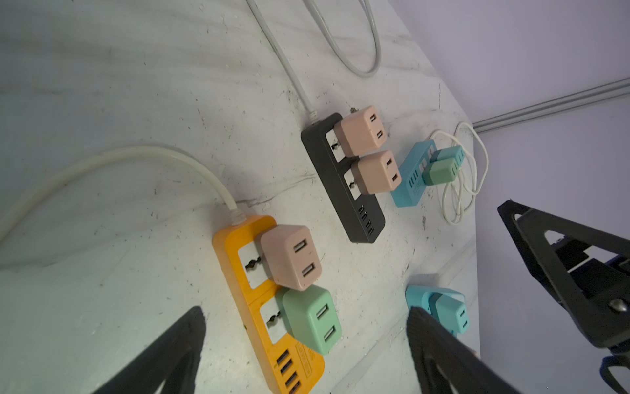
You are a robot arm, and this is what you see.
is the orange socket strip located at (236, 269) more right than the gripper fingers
nope
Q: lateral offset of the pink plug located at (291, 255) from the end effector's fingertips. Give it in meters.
0.011 m to the left
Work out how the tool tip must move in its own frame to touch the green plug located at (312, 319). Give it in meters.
0.003 m to the right, 0.061 m down, 0.044 m forward
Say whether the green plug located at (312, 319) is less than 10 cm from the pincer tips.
yep
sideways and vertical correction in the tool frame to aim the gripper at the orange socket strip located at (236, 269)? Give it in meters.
0.056 m to the left, 0.040 m down
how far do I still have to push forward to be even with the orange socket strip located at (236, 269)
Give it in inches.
2.8 in
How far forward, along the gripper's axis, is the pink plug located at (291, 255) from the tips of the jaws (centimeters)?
5.9 cm
